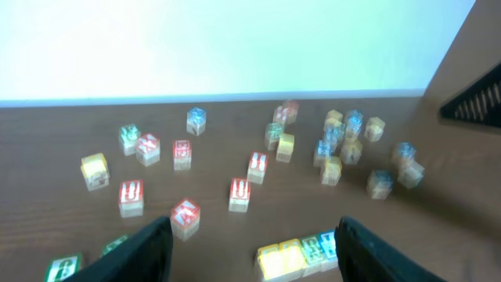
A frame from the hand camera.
1. Report the depth value at the yellow-faced cube located at (95, 165).
392 mm
2. Does the end effector need a leftward or rightward shift to align with the red-faced cube located at (240, 186)?
left
3. Using the camera on my hand, how far up or down is the green-lettered cube located at (65, 266) from where I point?
down: 171 mm
4. fingertips to the red-faced cube located at (240, 186), forward component along the gripper's axis only?
266 mm
5. What's the along-axis gap between the gripper tips and the green-lettered cube located at (65, 266)?
114 mm
6. From the jaws, how far left or right is the yellow-faced cube located at (95, 165)?
left: 244 mm
7. Which way is the green-lettered cube located at (65, 266) from the fingertips, left or right, and how far?
left: 203 mm
